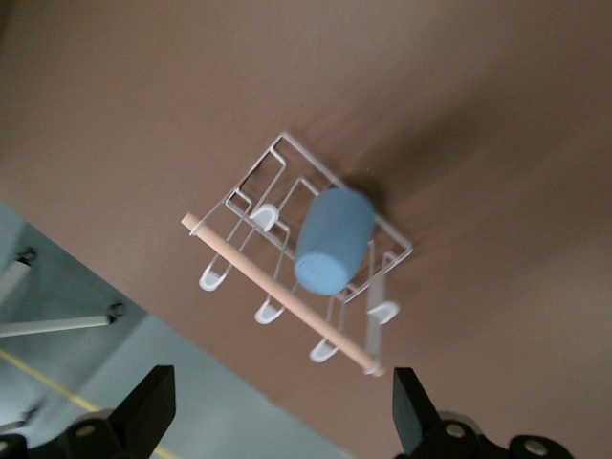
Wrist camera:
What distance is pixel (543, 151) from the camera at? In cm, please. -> 40.7 centimetres.
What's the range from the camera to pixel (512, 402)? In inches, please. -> 23.9 inches.
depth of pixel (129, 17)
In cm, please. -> 41.5 centimetres.
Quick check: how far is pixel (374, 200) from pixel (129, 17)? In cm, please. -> 35.5 centimetres.
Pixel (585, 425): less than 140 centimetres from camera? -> Yes.
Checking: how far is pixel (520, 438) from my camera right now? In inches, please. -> 3.9 inches.
